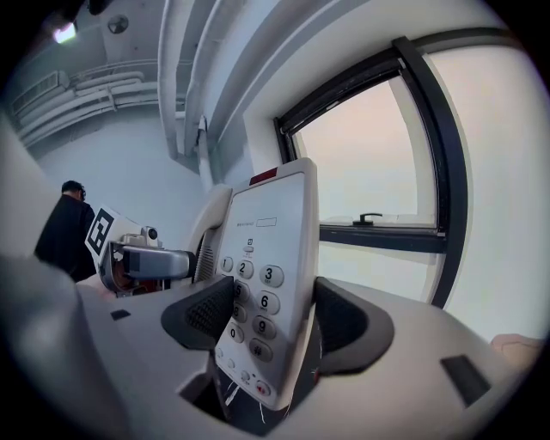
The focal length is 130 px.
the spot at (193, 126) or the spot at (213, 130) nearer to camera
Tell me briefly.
the spot at (193, 126)
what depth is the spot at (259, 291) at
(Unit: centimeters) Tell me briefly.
The depth is 10.3 cm.
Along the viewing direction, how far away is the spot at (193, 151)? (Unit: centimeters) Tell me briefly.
The depth is 116.2 cm.
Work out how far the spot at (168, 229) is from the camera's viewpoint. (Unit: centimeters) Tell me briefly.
112.9 cm or so.
